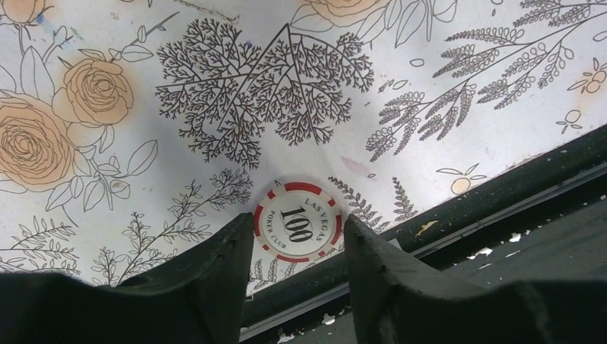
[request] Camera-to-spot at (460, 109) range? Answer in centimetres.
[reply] 13.6
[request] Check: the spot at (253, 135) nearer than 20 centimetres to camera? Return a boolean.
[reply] True
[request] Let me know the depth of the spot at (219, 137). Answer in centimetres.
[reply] 13.8
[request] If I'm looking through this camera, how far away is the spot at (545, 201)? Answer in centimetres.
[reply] 15.4
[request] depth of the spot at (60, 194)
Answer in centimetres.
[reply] 14.6
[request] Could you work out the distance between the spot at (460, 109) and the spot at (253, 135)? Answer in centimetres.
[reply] 8.6
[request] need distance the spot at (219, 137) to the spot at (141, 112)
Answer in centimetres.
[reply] 3.3
